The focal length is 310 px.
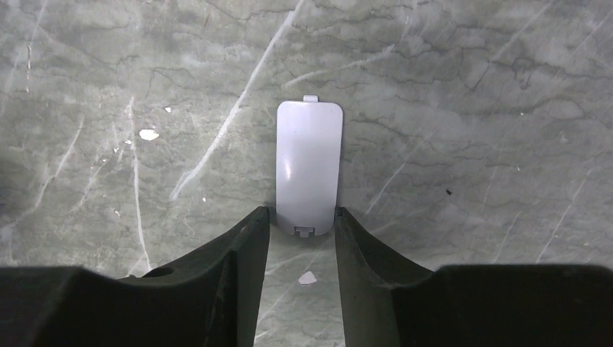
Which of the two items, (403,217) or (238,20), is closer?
(238,20)

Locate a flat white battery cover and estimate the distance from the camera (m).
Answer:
[309,163], 0.140 m

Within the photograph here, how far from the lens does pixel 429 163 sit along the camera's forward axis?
142mm

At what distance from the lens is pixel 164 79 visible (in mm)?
128

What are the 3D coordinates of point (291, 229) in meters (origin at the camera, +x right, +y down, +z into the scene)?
(-0.010, 0.028, 0.155)

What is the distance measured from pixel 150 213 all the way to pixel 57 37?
0.270ft

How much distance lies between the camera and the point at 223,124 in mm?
135

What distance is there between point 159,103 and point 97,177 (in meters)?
0.050

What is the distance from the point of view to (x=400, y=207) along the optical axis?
15.1cm

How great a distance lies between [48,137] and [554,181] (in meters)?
0.232

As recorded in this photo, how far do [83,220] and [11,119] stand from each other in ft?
0.177

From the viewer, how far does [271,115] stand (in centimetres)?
13.4

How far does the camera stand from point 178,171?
0.474 feet

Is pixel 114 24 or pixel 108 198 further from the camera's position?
pixel 108 198

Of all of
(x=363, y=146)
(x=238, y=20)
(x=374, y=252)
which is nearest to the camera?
(x=374, y=252)

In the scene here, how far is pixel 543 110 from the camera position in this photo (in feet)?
0.433

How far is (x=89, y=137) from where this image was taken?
0.138 metres

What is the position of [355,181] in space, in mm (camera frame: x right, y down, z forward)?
(20, 4, 146)
